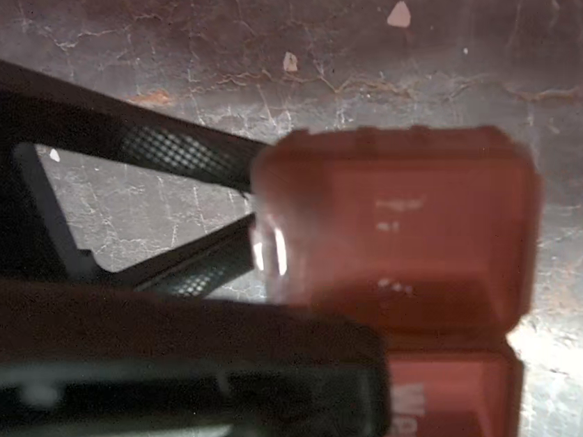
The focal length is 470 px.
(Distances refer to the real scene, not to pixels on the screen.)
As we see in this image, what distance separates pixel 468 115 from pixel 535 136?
0.082ft

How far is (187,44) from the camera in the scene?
222 millimetres

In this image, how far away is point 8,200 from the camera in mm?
107

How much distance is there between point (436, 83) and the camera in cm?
17.0

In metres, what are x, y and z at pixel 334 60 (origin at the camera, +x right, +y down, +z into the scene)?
(0.019, -0.058, 0.189)

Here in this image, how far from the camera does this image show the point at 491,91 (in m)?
0.160

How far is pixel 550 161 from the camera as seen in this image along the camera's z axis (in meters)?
0.154

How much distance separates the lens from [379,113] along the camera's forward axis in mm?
183

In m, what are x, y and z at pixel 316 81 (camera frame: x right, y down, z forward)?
(0.012, -0.051, 0.194)

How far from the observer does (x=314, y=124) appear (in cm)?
19.8

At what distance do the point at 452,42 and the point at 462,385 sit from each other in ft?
0.434

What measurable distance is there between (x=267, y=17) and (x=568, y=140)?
0.126 meters

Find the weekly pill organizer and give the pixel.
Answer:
[398,225]

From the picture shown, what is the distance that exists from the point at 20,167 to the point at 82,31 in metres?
0.166

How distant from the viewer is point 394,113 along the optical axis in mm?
180
